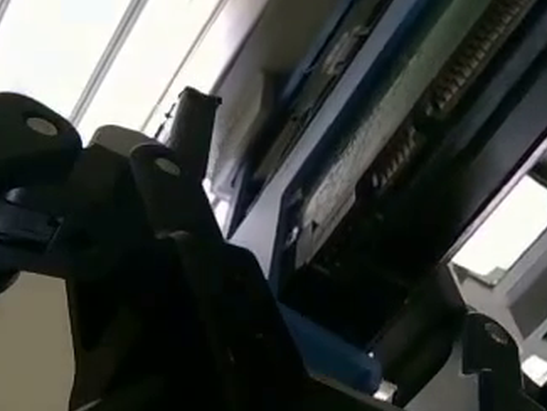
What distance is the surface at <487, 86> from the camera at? Roughly 8.6 cm.
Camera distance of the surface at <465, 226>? Roughly 9.6 cm.
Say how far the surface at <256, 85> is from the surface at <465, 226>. Roughly 15.0 cm.
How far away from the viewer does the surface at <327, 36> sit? Roughly 21.8 cm.
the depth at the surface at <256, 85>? Roughly 23.5 cm.
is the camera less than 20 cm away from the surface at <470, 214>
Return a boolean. True
